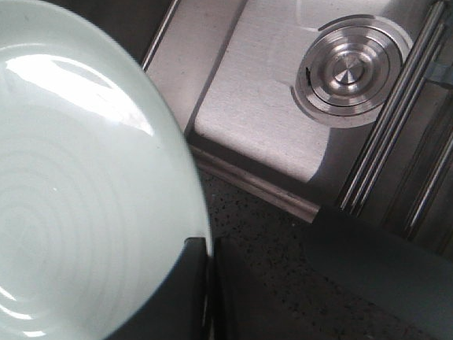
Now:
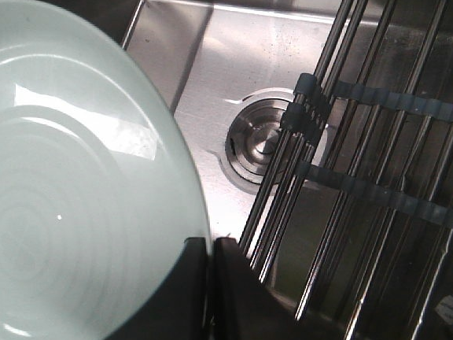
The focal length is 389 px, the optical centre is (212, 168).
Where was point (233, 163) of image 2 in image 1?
[308, 93]
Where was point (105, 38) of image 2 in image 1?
moved
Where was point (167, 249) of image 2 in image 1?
moved
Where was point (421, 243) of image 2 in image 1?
out of view
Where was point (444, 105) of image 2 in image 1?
out of view
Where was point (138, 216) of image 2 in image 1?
moved
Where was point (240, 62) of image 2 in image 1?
out of view
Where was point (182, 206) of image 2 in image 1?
moved
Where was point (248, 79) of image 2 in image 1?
[329, 5]
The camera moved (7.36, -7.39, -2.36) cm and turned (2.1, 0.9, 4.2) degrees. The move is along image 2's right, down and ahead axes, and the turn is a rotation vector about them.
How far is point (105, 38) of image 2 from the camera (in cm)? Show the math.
In image 1: it moved, so can't triangulate
Depth by eye ≈ 13.0 cm
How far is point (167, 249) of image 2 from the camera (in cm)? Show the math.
In image 1: it moved, so can't triangulate
Depth by eye ≈ 12.5 cm
